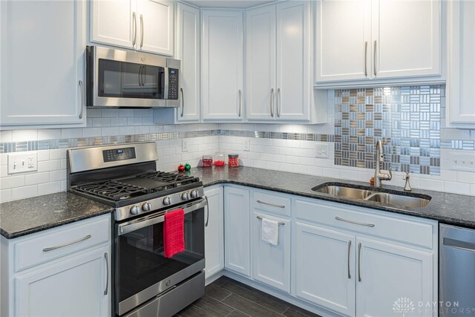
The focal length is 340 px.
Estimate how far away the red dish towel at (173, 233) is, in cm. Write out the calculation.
Opposite edges: (173, 210), (173, 255)
Actual size ≈ 31.1 cm
Size in the image = 255 − 210 = 45 px
Depth = focal length × actual size / size in the image = 340 × 31.1 / 45 = 235.0 cm
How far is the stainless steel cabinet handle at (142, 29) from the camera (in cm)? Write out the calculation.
Opposite edges: (141, 14), (141, 49)
Actual size ≈ 26.0 cm
Size in the image = 49 − 14 = 35 px
Depth = focal length × actual size / size in the image = 340 × 26.0 / 35 = 252.6 cm
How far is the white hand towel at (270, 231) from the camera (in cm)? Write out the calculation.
Opposite edges: (270, 219), (269, 243)
Actual size ≈ 18.9 cm
Size in the image = √((270 − 269)² + (243 − 219)²) = 24 px
Depth = focal length × actual size / size in the image = 340 × 18.9 / 24 = 267.7 cm
